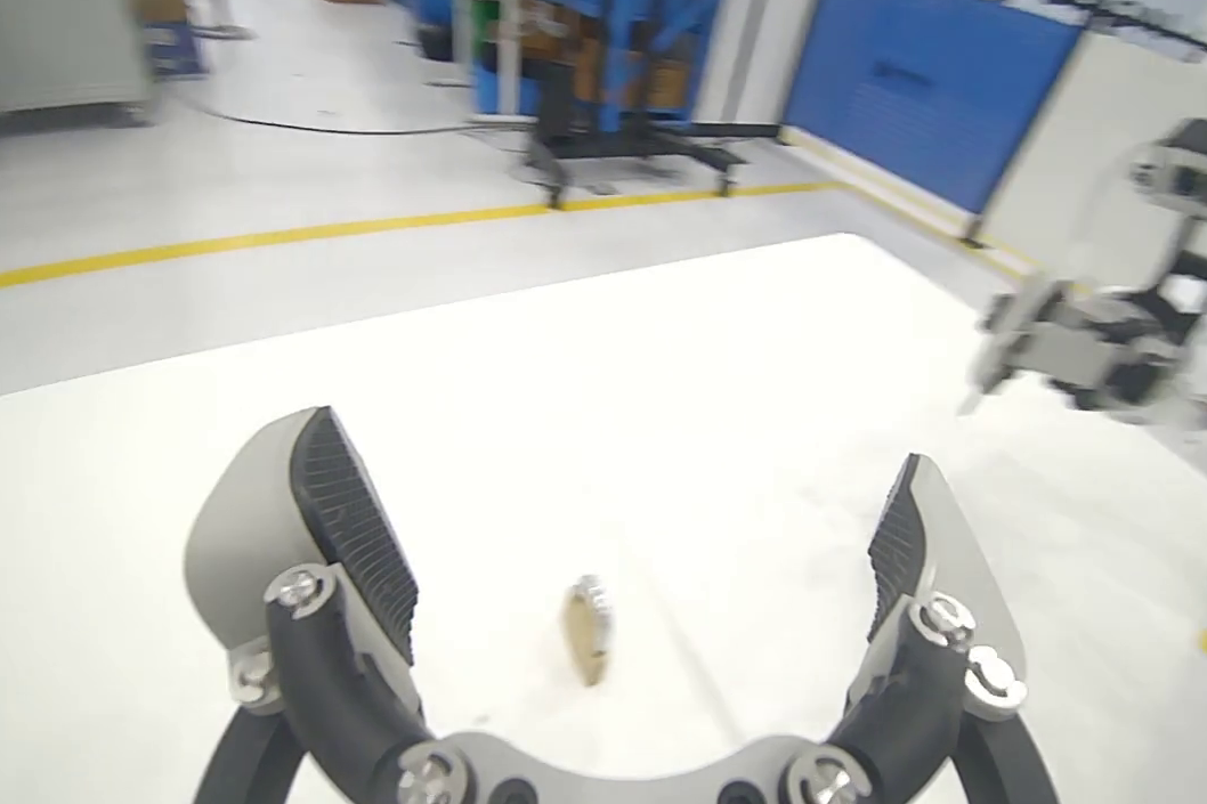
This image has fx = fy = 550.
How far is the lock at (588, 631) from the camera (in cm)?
29.1
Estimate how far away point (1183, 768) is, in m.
0.329
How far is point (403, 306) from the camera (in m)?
1.615
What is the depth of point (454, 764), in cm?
6.2
